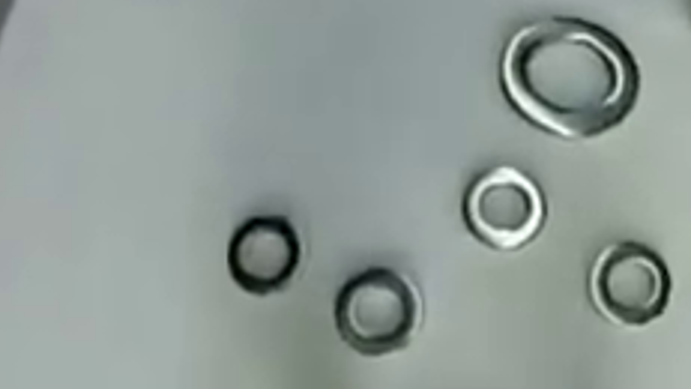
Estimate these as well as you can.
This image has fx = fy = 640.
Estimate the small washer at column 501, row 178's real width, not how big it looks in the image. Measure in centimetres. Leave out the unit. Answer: 1.9
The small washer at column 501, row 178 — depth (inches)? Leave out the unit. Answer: 5.8
